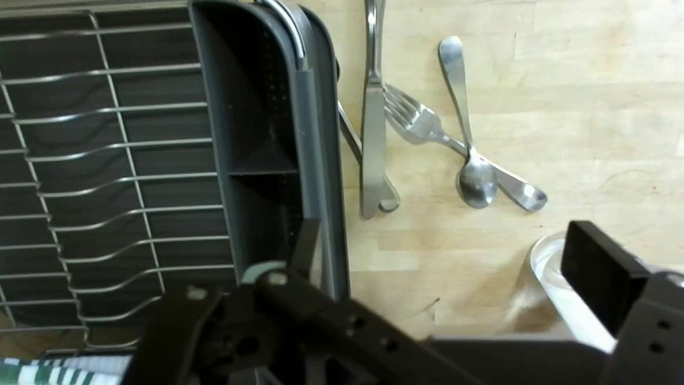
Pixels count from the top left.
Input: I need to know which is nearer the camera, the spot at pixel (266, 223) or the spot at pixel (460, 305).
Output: The spot at pixel (266, 223)
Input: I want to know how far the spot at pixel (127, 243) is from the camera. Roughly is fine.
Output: 0.43 metres
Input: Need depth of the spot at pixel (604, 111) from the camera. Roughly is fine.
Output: 0.40 metres
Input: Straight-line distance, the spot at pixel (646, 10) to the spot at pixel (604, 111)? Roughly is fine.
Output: 0.09 metres
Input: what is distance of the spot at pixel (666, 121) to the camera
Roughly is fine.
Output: 0.40 metres
